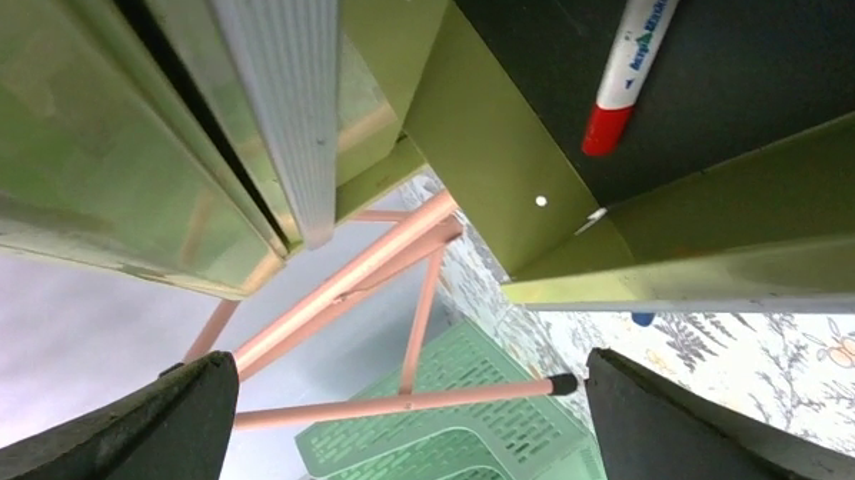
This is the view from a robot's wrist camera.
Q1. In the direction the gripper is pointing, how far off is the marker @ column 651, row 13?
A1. 8.9 cm

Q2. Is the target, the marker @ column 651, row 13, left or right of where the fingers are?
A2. Right

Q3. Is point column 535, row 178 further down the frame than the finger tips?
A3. No

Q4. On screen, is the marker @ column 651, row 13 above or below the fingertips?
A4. Above

